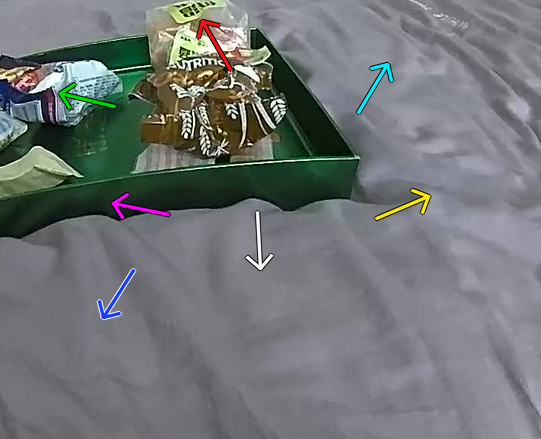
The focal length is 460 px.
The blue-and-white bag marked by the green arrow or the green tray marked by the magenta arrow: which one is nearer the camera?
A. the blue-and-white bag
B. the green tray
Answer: B.
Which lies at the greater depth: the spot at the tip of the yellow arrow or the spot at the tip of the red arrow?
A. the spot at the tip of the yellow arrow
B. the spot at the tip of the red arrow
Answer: B.
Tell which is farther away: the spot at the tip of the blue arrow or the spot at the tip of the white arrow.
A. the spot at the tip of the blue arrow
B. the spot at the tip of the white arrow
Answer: B.
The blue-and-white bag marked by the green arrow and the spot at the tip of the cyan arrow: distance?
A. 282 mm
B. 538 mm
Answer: A.
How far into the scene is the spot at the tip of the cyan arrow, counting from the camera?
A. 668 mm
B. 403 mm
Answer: B.
